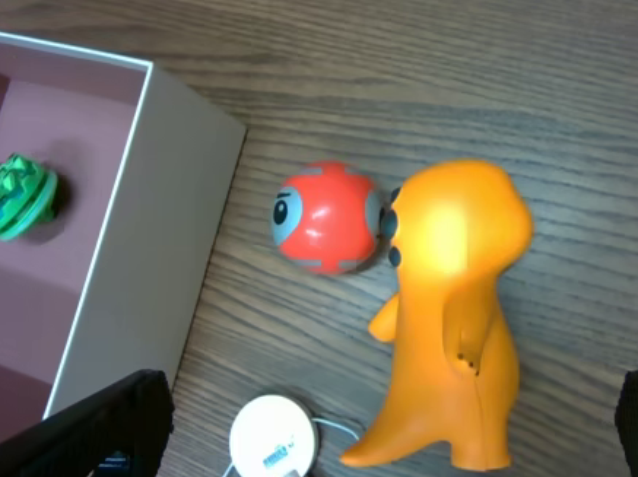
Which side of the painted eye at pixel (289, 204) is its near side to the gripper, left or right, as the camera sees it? Right
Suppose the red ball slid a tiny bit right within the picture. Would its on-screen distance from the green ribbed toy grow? Yes
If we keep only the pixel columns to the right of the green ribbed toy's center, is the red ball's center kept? Yes
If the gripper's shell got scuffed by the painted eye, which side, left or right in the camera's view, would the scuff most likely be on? Left
